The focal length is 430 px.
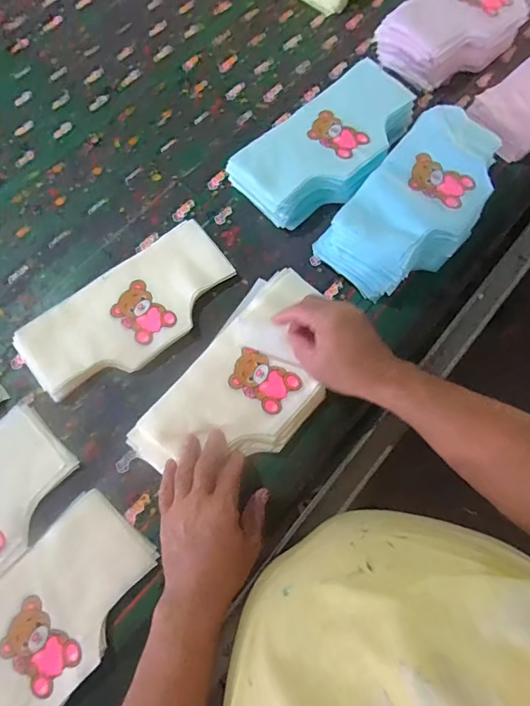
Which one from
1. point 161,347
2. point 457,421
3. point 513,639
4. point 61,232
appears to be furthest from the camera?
point 61,232

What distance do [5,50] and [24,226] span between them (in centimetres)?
37.6

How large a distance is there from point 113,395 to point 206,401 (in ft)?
0.421

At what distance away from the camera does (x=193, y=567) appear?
410 mm

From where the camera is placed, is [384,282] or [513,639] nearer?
[513,639]

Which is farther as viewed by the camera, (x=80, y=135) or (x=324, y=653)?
(x=80, y=135)

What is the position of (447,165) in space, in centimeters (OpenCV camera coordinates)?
(25.3, -26.1, 59.5)

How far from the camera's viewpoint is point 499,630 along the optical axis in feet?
0.840

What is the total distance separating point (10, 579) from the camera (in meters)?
0.475

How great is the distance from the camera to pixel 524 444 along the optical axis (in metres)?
0.394

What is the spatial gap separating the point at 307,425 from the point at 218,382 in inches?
4.99

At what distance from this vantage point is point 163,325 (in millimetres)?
567

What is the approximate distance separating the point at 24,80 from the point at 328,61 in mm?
530

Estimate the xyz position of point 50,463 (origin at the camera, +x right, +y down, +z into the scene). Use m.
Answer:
(-0.259, 0.133, 0.517)

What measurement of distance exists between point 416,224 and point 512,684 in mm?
482

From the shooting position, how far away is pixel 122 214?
2.135 feet

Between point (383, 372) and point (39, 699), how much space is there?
489 mm

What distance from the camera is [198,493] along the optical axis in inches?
17.57

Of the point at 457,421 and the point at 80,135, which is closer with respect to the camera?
the point at 457,421

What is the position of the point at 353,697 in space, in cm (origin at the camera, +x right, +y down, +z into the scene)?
(5.5, 21.4, 26.6)

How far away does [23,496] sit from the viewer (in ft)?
1.653

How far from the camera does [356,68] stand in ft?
2.207

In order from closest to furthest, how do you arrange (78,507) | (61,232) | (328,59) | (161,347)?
1. (78,507)
2. (161,347)
3. (61,232)
4. (328,59)
